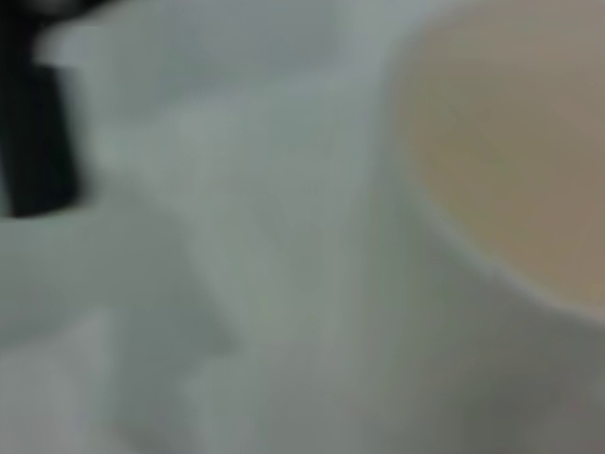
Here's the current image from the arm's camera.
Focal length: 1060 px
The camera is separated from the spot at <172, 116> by 10.9in.
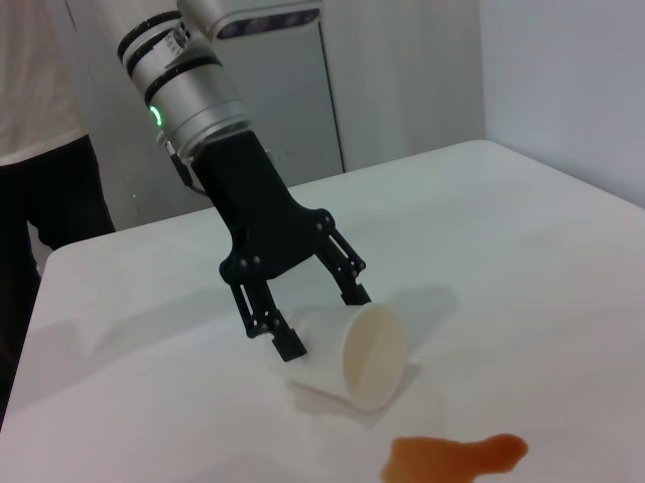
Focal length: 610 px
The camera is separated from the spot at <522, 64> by 29.9in.
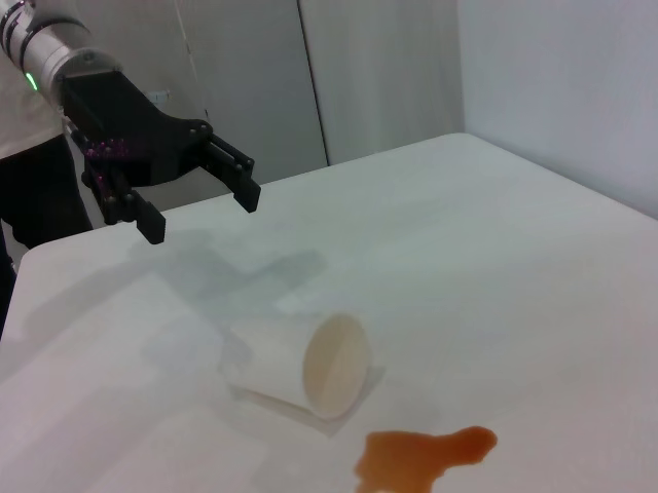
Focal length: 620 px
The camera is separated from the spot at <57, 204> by 43.3in.
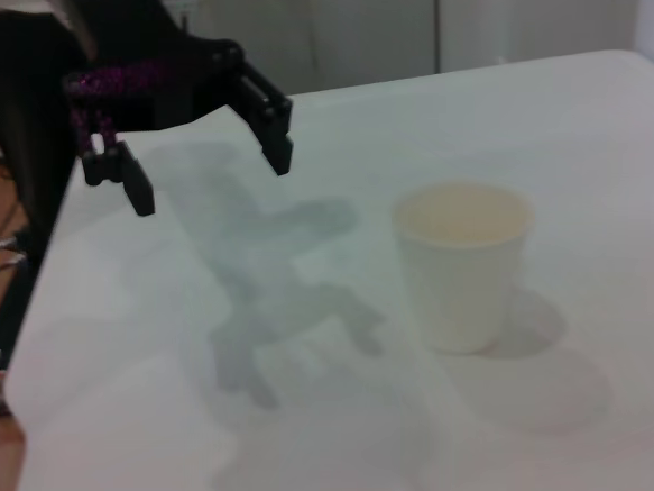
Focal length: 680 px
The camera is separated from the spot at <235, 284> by 18.6in.
